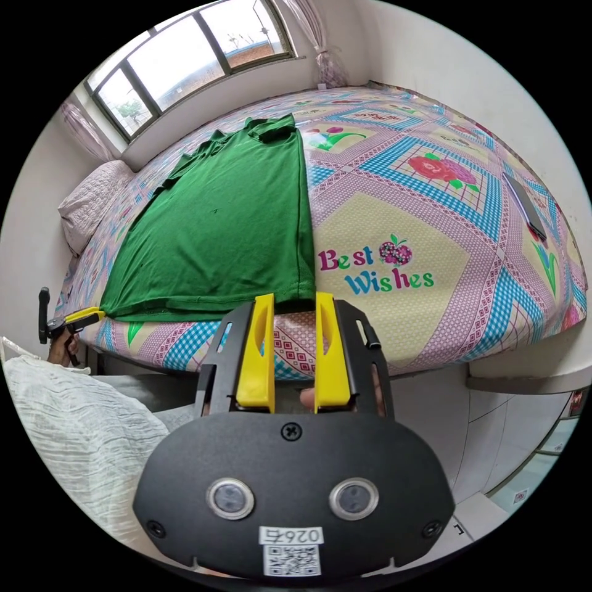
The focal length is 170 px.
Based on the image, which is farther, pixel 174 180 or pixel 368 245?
pixel 174 180

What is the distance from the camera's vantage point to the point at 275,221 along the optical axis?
254 mm

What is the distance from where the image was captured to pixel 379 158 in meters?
0.268

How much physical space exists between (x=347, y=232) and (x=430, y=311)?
149 mm

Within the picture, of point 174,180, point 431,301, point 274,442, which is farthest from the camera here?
point 174,180

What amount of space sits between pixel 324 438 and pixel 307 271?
184 millimetres

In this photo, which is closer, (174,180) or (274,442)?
(274,442)

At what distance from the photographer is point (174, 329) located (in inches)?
9.62

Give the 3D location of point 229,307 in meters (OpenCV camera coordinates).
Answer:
(-0.093, 0.011, 0.229)

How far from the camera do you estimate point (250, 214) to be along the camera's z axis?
0.276 metres

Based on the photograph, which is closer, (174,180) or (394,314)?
(394,314)

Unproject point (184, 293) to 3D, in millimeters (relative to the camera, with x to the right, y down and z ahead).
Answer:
(-191, -10, 258)

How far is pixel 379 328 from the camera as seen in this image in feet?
0.584

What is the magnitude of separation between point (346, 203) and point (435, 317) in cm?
20.5

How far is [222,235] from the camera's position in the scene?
0.276m

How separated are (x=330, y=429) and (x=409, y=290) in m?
0.201

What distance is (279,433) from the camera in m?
0.044

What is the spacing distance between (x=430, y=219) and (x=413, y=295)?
129 millimetres

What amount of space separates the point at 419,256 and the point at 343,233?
0.358 ft

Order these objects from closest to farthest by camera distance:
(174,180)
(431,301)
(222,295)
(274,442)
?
(274,442)
(431,301)
(222,295)
(174,180)

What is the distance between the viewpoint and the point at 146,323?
0.886ft

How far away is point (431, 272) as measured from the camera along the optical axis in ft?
0.606

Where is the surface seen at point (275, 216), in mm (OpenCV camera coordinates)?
(-35, -133, 258)
